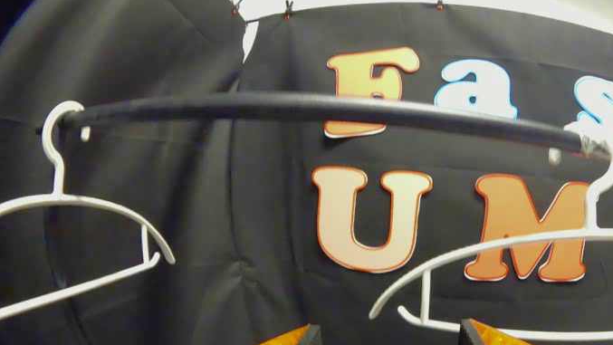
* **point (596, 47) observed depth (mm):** 533
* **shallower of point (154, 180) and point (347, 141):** point (154, 180)
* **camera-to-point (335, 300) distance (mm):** 807
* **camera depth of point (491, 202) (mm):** 614
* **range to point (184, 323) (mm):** 709
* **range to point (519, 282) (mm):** 560
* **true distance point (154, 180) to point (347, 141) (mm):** 550
